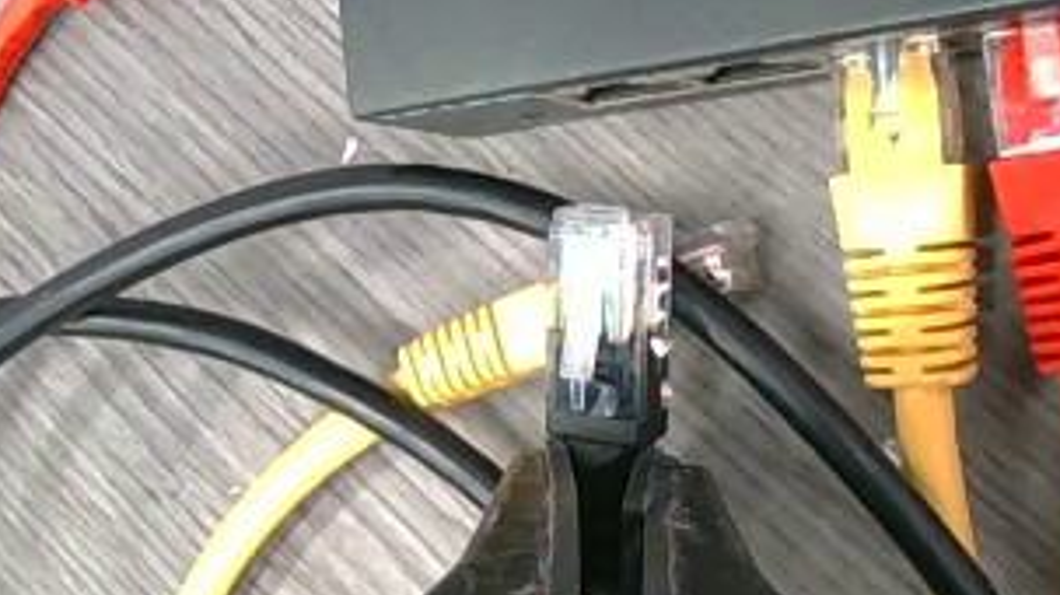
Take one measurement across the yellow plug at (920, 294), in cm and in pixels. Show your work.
Actual size ≈ 1.2 cm
Opposite edges: (850, 301), (976, 290)
Size in pixels = √((976 - 850)² + (301 - 290)²) = 126 px
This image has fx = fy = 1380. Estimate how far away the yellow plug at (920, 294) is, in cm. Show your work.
Depth = focal length · actual size / size in pixels = 1380 · 1.2 / 126 = 13.1 cm
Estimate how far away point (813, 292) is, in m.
0.155
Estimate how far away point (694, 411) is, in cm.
16.1
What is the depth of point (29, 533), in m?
0.202
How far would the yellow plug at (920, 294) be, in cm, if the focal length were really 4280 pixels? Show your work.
Depth = focal length · actual size / size in pixels = 4280 · 1.2 / 126 = 40.8 cm
